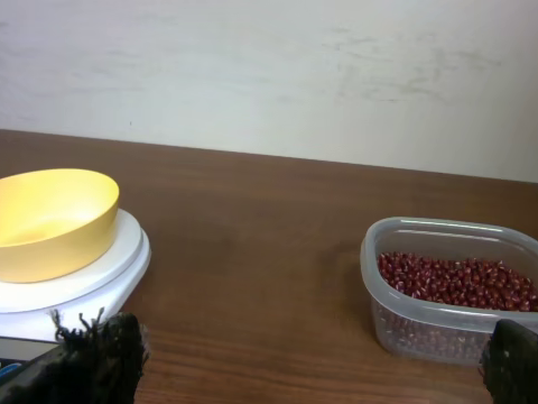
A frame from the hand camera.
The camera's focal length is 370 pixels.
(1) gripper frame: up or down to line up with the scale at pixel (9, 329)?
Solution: In the end effector's frame, the vertical direction toward the scale at pixel (9, 329) is down.
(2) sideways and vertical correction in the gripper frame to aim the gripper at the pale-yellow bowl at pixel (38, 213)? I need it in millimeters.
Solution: In the end effector's frame, pointing the fingers straight at the pale-yellow bowl at pixel (38, 213) calls for a shift of 262 mm to the left and 79 mm down.
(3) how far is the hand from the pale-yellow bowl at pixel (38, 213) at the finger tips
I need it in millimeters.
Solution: The distance separating the pale-yellow bowl at pixel (38, 213) from the fingertips is 356 mm.
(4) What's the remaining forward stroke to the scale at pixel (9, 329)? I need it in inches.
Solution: In the pointing direction, the distance still to close between the jaws and the scale at pixel (9, 329) is 4.9 in.
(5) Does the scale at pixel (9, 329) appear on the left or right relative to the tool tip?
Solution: The scale at pixel (9, 329) lies to the gripper's left.
